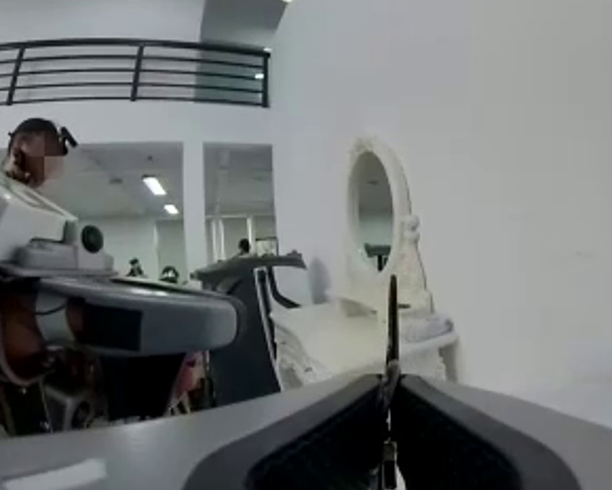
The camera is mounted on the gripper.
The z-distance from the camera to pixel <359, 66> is 149.2 centimeters.
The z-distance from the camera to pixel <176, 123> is 351.4 centimeters.
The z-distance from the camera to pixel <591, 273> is 51.4 centimeters.
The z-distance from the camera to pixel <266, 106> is 378.0 centimeters.
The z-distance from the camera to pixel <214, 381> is 200.4 centimeters.
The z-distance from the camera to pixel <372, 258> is 151.9 centimeters.
